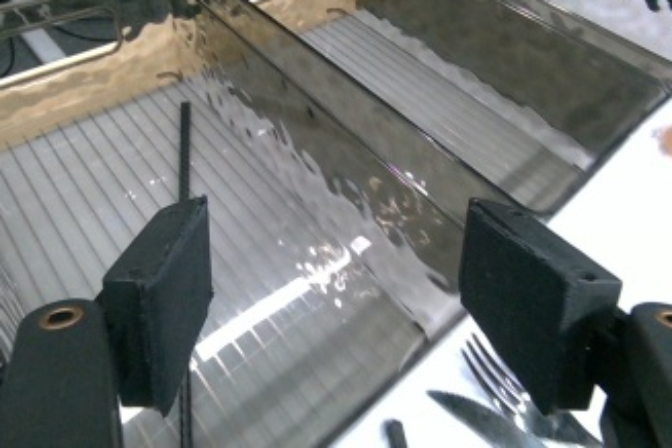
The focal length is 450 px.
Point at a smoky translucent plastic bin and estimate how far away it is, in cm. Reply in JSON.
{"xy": [523, 85], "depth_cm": 32.9}
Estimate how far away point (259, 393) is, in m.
0.20
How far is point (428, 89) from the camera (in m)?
0.35
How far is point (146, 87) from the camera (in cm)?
31.4
